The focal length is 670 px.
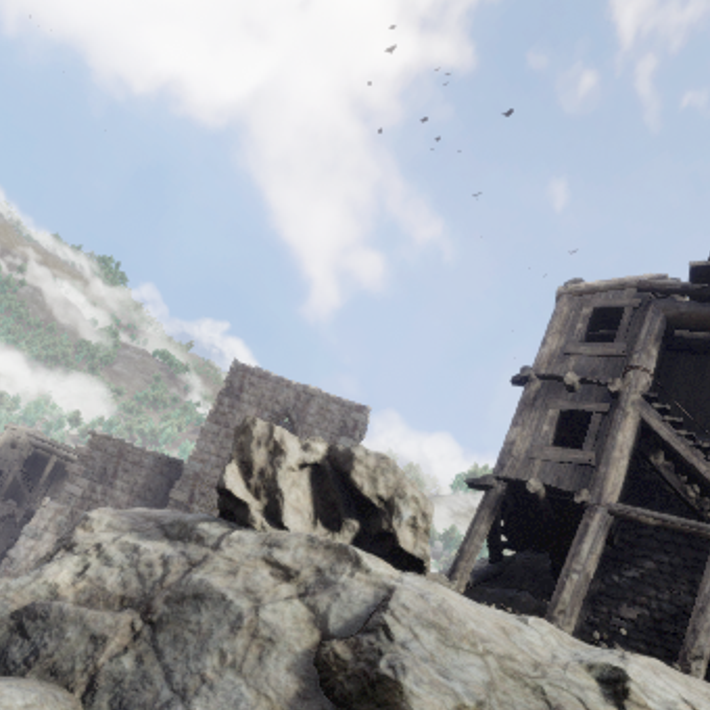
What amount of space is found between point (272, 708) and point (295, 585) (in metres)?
2.05

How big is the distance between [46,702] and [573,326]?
13.6 m

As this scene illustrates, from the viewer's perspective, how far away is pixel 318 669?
780cm

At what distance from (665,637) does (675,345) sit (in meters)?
7.32

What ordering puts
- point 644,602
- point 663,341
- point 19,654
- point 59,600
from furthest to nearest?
point 663,341 > point 644,602 > point 59,600 > point 19,654

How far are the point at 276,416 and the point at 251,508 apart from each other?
1585 cm

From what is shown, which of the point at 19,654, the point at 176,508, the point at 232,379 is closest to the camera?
the point at 19,654

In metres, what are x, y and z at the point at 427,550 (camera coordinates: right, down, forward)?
(1.18, 3.24, 10.54)

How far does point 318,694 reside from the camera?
750 centimetres

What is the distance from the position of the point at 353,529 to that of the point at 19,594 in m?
6.09

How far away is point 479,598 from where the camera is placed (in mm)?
14340

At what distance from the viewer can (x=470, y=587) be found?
14002 millimetres

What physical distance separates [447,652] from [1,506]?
1562 inches

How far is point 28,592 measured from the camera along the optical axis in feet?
36.8

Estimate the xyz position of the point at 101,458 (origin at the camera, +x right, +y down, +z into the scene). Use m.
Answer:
(-10.65, 4.49, 27.41)

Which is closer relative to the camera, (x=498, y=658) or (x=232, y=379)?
(x=498, y=658)

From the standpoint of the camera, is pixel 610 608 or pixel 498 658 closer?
pixel 498 658

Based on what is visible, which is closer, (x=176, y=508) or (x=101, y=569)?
(x=101, y=569)

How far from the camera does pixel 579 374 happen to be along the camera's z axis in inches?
617

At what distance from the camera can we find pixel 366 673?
7.20 meters

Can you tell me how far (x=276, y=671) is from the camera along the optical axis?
789 centimetres

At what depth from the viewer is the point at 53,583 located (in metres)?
11.3

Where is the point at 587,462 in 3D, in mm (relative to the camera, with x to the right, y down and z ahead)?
(4977, 2402, 14235)
